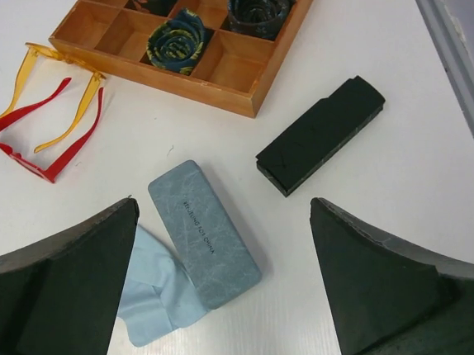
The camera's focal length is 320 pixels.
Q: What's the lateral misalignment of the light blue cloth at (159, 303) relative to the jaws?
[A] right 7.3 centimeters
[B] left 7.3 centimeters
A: [B]
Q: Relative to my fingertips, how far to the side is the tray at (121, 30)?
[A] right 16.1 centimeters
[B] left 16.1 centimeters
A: [B]
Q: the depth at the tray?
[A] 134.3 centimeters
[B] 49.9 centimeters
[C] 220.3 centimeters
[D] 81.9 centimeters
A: [B]
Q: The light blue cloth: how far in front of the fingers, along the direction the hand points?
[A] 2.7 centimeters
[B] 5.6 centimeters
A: [A]
